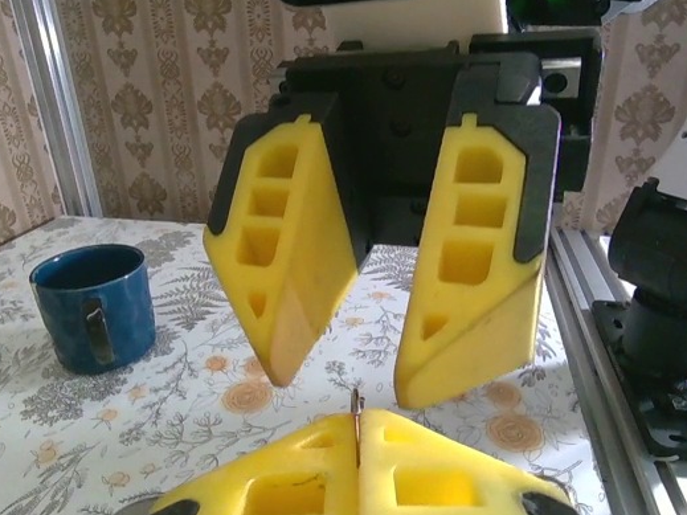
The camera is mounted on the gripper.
Is pixel (101, 277) in front of the blue mug at (93, 306), as seen from the camera? Return a boolean.
False

68 inches — is pixel (57, 12) closer than that to the camera? Return a boolean.
True

Length of the straight line joining pixel (146, 48) and the blue mug at (93, 306)? Answer in inches. A rough figure will do.
Approximately 19 inches.

Find how much deeper pixel (69, 99) is than pixel (229, 358) in this image. Answer in inches. A rough figure will do.
Approximately 12 inches.

Find the distance between pixel (146, 48) and the camera. Answer in inches. A rough figure will do.
Approximately 28 inches.

Less than 7 inches from the camera: is that where pixel (187, 364) is? Return a boolean.
False

If I drew a straight line from pixel (187, 364) to pixel (57, 12), how long would it be? Answer in inches. A rough figure will do.
Approximately 23 inches.

